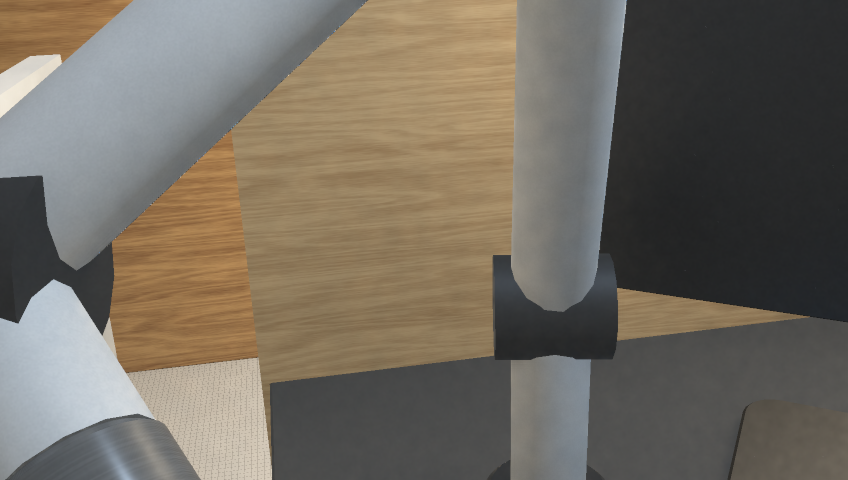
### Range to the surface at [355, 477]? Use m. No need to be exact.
It's roughly 0.58 metres from the lens.

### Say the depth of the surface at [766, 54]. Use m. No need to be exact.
The surface at [766, 54] sits about 0.48 metres away.

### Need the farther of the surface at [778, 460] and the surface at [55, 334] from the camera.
The surface at [778, 460], I'd say.

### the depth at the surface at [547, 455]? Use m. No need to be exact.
0.48 metres or so.

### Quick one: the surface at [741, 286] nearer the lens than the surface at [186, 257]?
Yes.

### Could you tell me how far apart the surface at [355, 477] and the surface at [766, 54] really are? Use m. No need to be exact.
0.38 metres

